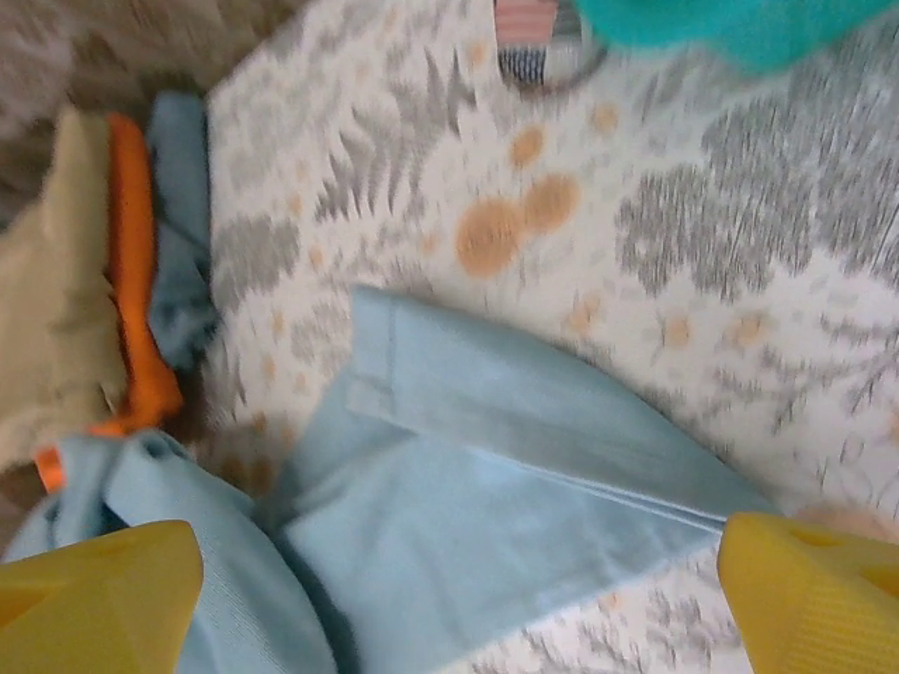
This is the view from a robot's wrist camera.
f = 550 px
closest to fingertips between the tan garment at 63,382 and the teal basket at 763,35: The teal basket.
depth at the orange garment at 155,399: 434 millimeters.
left/right shift for the orange garment at 155,399: 237 millimeters to the left.
